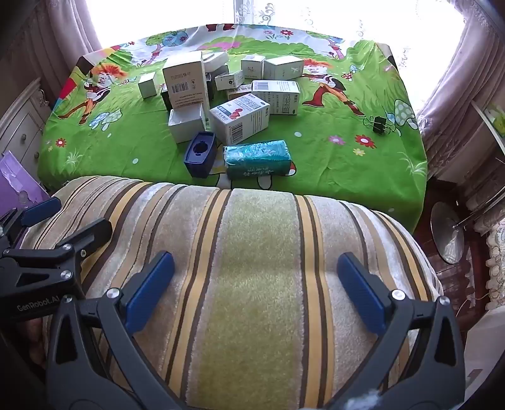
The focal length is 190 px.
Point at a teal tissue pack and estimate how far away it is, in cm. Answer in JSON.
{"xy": [257, 158], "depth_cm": 19.4}
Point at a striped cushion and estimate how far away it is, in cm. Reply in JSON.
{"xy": [259, 284], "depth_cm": 9.7}
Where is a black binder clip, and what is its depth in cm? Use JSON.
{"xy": [380, 125], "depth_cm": 25.3}
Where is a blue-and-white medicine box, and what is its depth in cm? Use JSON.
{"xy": [240, 118], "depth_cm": 21.1}
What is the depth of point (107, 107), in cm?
31.6
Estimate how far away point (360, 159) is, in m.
0.23
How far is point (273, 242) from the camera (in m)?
0.12
